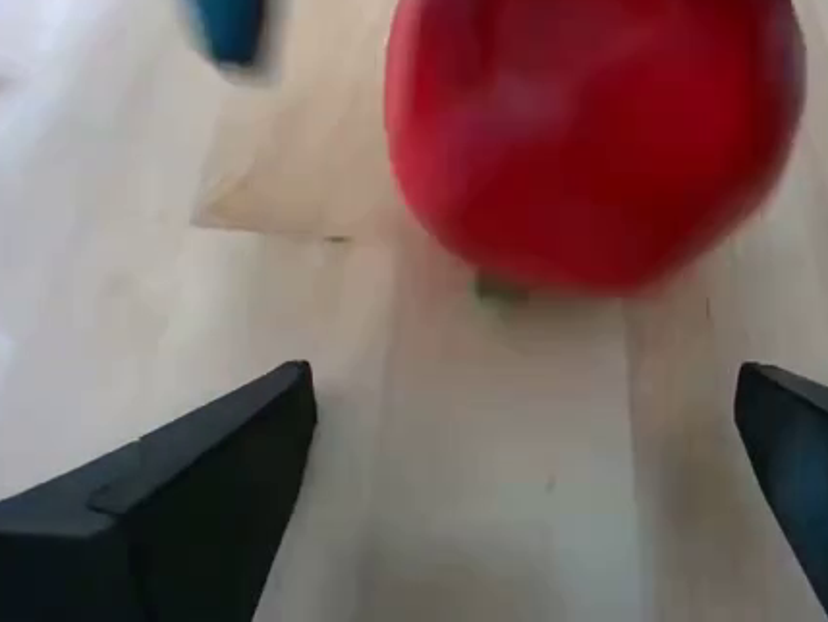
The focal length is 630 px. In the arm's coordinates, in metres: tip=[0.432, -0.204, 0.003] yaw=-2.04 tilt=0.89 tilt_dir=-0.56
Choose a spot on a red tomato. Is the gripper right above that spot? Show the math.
Red tomato: pixel (593, 55)
Spot straight below the gripper: (522, 403)
Gap right in the image ≈ -0.001 m
Gap up in the image ≈ 0.026 m
Image right, in the arm's axes = (cos(yaw), sin(yaw)) = (cos(-2.04), sin(-2.04)) = (-0.452, -0.892)
Image up, in the arm's axes = (-sin(yaw), cos(yaw)) = (0.892, -0.452)
Move = gap right · image right + gap up · image up = -0.001 · (-0.452, -0.892) + 0.026 · (0.892, -0.452) = (0.024, -0.011) m
Target = tip + move = (0.432, -0.204) + (0.024, -0.011) = (0.456, -0.215) m
Distance to move = √(0.024² + (-0.011)²) = 0.026 m
Lined up (within 0.02 m)? 0.026 ≥ 0.02, so no
